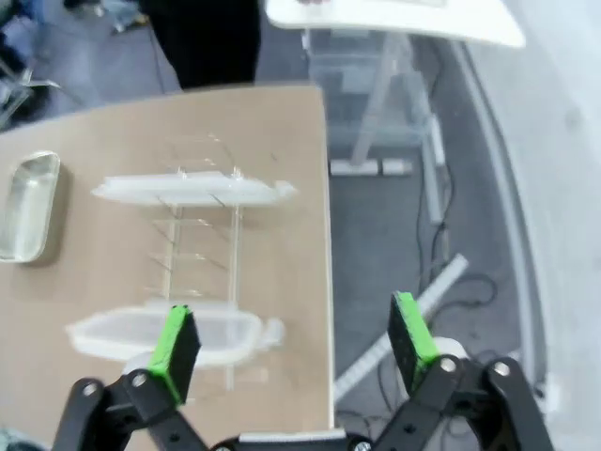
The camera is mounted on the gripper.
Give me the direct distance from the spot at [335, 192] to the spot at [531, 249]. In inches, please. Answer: Roughly 36.5 in.
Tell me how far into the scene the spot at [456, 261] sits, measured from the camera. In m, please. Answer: Estimated at 1.417 m.
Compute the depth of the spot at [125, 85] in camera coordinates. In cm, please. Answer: Around 171.2 cm.
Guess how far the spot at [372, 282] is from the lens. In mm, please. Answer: I'd estimate 1383 mm.
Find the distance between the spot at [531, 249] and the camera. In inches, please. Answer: Around 50.3 in.
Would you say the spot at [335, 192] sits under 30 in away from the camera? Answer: no
